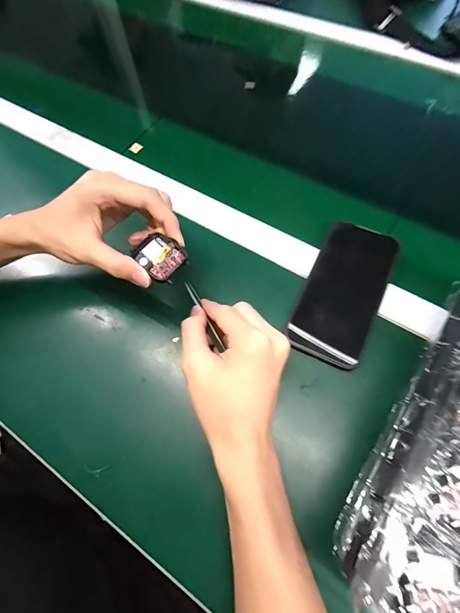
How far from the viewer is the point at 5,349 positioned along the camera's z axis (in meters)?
0.352

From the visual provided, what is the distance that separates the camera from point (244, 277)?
37.1 cm

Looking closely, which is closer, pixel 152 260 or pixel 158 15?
pixel 152 260

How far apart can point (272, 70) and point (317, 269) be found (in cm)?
67.1

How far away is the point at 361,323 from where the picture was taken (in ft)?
1.022

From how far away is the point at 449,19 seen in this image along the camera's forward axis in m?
0.513

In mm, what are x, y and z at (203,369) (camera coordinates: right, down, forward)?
(-21, 51, 244)

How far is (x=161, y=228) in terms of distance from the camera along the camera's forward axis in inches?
10.94

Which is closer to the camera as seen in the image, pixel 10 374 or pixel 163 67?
pixel 10 374

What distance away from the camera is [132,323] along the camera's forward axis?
368 millimetres

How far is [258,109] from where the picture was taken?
0.835m

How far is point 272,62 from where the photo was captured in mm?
716

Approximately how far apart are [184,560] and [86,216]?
0.326 m

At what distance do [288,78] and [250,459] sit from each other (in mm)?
867

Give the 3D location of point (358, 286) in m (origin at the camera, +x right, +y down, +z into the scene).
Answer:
(0.135, -0.021, 0.319)

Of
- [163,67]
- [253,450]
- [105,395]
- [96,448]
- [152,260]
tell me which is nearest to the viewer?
[253,450]

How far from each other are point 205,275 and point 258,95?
0.676 m

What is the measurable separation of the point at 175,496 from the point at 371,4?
788 millimetres

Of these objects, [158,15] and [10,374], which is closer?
[10,374]

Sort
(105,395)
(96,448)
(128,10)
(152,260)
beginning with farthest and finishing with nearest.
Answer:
(128,10), (105,395), (96,448), (152,260)

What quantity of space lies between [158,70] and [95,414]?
1.040 m

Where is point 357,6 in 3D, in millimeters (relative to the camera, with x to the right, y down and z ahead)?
(227, -533, 541)

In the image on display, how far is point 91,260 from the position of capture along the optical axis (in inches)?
10.22
